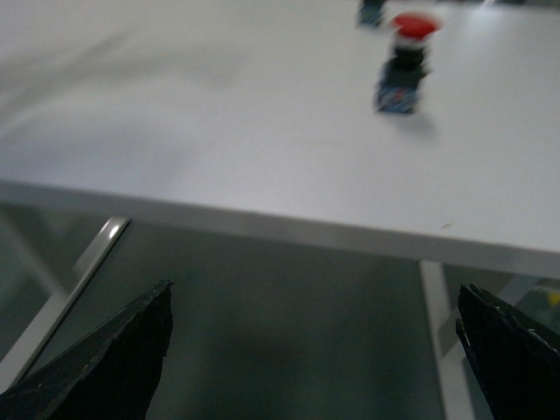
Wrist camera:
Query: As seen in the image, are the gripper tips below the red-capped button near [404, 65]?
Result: Yes.
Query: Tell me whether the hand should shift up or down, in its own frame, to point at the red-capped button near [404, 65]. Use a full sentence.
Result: In the gripper's own frame, the vertical direction toward the red-capped button near [404, 65] is up.
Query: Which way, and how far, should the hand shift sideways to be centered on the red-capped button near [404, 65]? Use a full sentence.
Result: The left-right offset of the red-capped button near [404, 65] with respect to the end effector is 10.0 cm right.
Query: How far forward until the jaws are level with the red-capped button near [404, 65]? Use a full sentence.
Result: Along the gripper's pointing direction, the red-capped button near [404, 65] lies ahead of the fingertips by 25.3 cm.
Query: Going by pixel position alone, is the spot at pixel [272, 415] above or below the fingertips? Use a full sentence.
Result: The spot at pixel [272, 415] appears below the fingertips in the image.
